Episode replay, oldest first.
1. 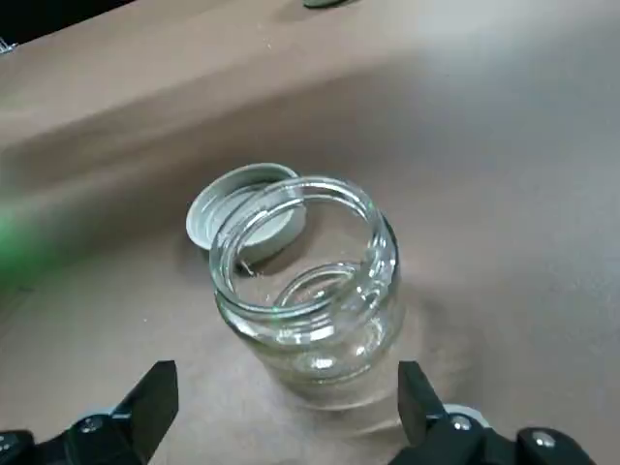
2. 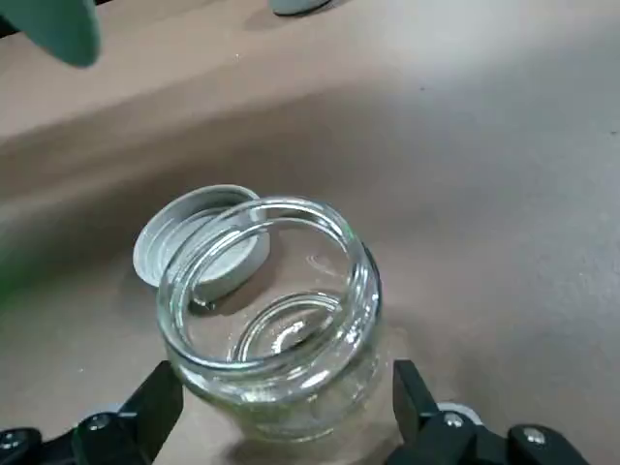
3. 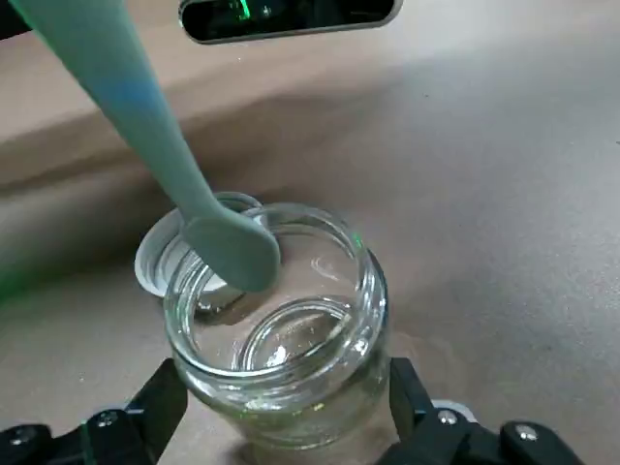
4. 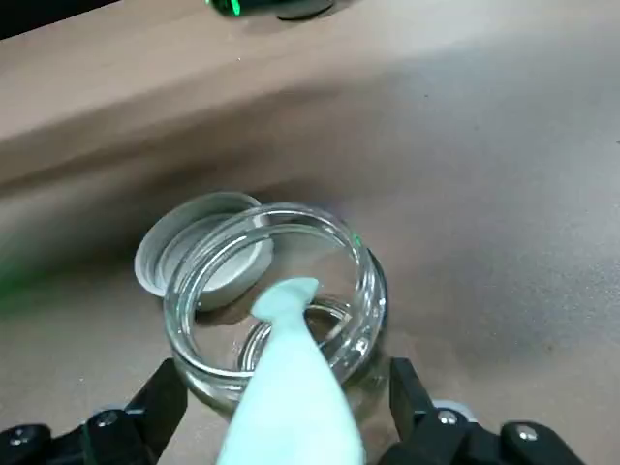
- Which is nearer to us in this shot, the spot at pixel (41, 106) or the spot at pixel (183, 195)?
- The spot at pixel (183, 195).
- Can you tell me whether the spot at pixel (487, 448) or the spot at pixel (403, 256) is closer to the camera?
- The spot at pixel (487, 448).
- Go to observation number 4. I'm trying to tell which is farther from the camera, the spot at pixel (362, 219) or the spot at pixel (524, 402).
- The spot at pixel (362, 219).
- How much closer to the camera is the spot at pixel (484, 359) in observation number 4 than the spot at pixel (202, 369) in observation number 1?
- 4 cm.
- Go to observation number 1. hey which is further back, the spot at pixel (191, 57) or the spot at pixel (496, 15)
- The spot at pixel (191, 57).
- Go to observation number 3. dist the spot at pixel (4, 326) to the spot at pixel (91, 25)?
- Approximately 24 cm.
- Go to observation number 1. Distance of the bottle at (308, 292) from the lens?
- Approximately 22 cm.
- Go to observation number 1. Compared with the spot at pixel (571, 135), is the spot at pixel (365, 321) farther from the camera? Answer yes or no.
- No.
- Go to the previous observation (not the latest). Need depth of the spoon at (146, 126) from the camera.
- Approximately 11 cm.
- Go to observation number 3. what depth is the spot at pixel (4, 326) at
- Approximately 24 cm.
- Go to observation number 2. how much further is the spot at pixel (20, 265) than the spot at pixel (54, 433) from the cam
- Approximately 10 cm.
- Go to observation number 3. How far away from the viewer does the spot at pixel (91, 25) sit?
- Approximately 9 cm.
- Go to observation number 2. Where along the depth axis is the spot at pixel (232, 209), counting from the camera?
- Approximately 18 cm.
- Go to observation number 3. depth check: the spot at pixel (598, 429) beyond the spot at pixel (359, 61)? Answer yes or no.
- No.
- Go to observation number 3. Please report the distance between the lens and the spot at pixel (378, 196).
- Approximately 25 cm.
